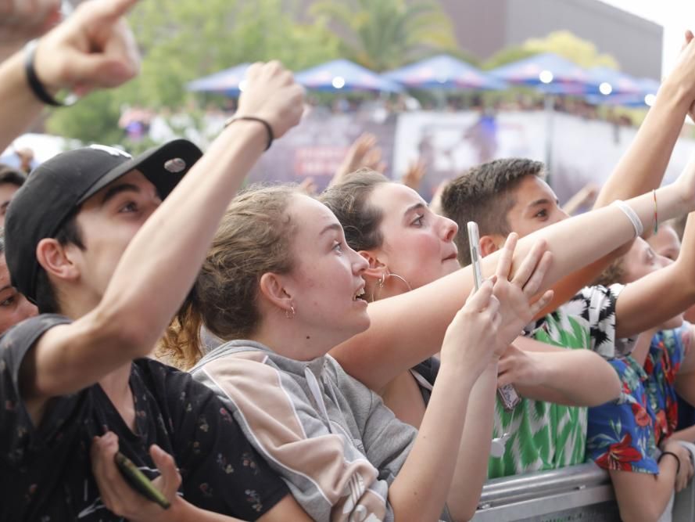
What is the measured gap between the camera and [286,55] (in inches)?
1190

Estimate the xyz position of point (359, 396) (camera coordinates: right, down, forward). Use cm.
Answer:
(3, 32, 236)

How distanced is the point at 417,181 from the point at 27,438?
3.71m

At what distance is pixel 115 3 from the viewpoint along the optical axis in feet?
4.82

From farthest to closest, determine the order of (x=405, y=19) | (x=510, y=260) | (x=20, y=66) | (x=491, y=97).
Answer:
(x=405, y=19), (x=491, y=97), (x=510, y=260), (x=20, y=66)

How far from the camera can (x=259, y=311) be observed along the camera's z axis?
2.26 m

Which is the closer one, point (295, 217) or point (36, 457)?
point (36, 457)

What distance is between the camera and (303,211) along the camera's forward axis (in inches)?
90.7

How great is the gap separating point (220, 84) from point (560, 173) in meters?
7.78

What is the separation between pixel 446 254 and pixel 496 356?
54 cm

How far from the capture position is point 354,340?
95.8 inches

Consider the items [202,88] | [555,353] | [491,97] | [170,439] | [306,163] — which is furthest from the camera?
[491,97]

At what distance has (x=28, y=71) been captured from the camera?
1.51m

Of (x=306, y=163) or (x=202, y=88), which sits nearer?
(x=306, y=163)

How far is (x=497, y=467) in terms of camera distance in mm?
2809

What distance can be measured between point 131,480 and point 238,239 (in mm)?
808

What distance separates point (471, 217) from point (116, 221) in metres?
1.85

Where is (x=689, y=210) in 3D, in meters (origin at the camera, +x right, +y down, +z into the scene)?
(0.91, -0.13, 2.61)

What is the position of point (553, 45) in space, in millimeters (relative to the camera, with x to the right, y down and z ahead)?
(8435, -8786, 40316)

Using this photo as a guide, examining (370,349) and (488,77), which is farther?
(488,77)

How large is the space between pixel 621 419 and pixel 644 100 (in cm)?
1797

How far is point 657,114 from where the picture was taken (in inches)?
117

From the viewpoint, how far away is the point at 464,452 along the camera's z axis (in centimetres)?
222
